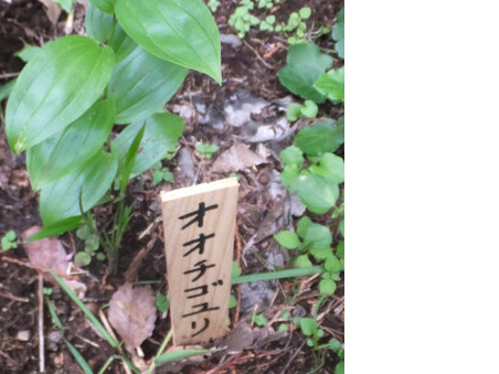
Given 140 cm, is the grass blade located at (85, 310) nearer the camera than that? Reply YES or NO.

YES

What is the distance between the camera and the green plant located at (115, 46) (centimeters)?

68.1

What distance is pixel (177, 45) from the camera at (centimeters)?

59.8

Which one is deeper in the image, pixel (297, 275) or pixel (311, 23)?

pixel (311, 23)

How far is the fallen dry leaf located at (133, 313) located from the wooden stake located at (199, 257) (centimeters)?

12.6

